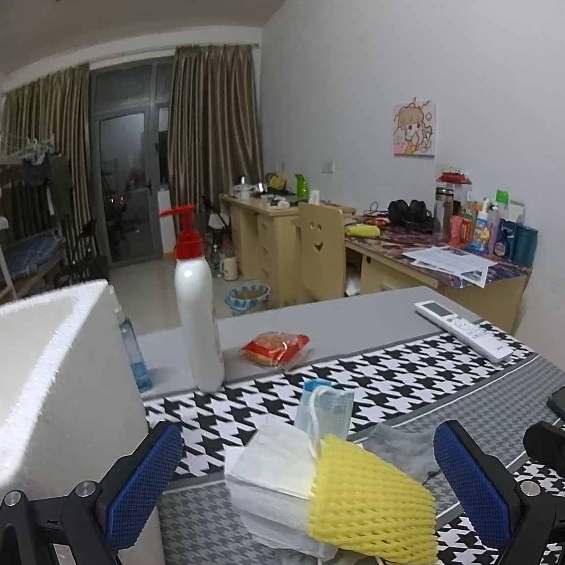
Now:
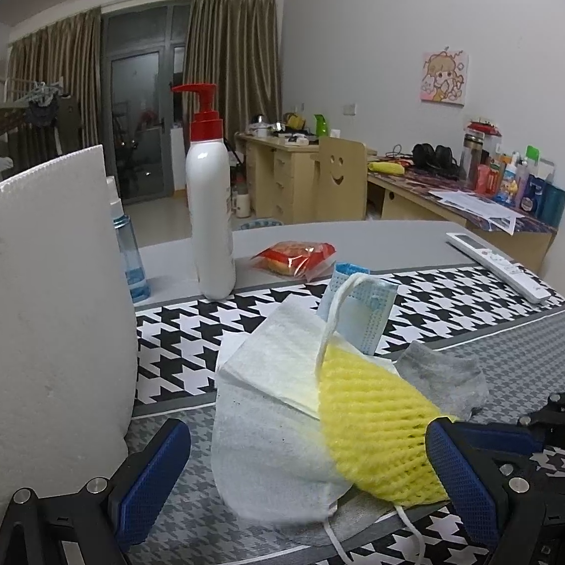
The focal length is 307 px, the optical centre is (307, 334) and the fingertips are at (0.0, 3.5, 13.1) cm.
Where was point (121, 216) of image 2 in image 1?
[124, 321]
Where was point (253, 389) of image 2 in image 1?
[255, 485]
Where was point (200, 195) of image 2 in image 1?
[188, 311]
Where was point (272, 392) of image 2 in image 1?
[269, 486]
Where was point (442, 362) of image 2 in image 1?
[402, 438]
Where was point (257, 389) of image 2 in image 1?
[258, 485]
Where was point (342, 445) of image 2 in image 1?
[326, 516]
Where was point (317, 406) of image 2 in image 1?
[303, 490]
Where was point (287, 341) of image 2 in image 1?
[276, 445]
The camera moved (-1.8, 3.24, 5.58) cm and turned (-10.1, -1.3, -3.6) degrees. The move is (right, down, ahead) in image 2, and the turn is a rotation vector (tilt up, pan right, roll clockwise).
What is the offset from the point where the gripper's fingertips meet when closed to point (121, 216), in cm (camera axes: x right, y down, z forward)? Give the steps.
Match in image 1: (124, 321)
Lens distortion: too large to triangulate
Estimated depth ≈ 23.1 cm
Right of the camera ≈ -17.4 cm
Down from the camera ≈ -11.0 cm
From the fingertips = (right, down, depth) − fingertips = (-17.4, -11.0, 23.1) − (0.0, 3.5, 13.1) = (-17.4, -14.5, 10.0) cm
Is that point where the fingertips would close? no
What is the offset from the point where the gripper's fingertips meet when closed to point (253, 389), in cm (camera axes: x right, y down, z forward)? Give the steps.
Match in image 1: (255, 485)
Lens distortion: too large to triangulate
Estimated depth ≈ 12.7 cm
Right of the camera = (x − centre x) × depth ÷ focal length = (253 − 307) × 12.7 ÷ 307 = -2.2 cm
Down from the camera = (y − centre y) × depth ÷ focal length = (389 − 334) × 12.7 ÷ 307 = 2.3 cm
From the fingertips = (right, down, depth) − fingertips = (-2.2, 2.3, 12.7) − (0.0, 3.5, 13.1) = (-2.2, -1.2, -0.4) cm
Is that point where the fingertips would close? maybe
